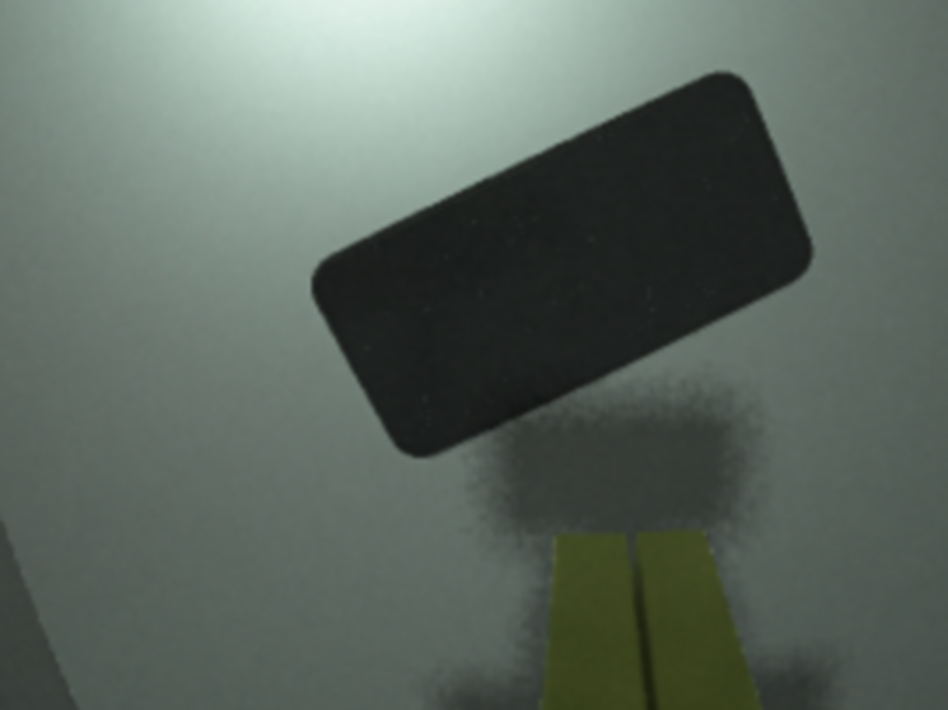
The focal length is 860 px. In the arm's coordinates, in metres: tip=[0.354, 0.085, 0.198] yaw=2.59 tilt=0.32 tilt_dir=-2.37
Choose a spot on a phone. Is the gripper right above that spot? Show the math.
Phone: pixel (564, 267)
Where the gripper would land: (510, 259)
Offset right in the picture ≈ 0.017 m
Offset up in the picture ≈ -0.003 m
Picture right, in the arm's axes = (cos(yaw), sin(yaw)) = (cos(2.59), sin(2.59)) = (-0.852, 0.524)
Picture up, in the arm's axes = (-sin(yaw), cos(yaw)) = (-0.524, -0.852)
Move = offset right × picture right + offset up × picture up = 0.017 × (-0.852, 0.524) + (-0.003) × (-0.524, -0.852) = (-0.013, 0.011) m
Goal = tip + move = (0.354, 0.085) + (-0.013, 0.011) = (0.341, 0.096) m
Distance to move = √((-0.013)² + 0.011²) = 0.017 m
Lined up (within 0.02 m)? 0.017 < 0.02, so yes
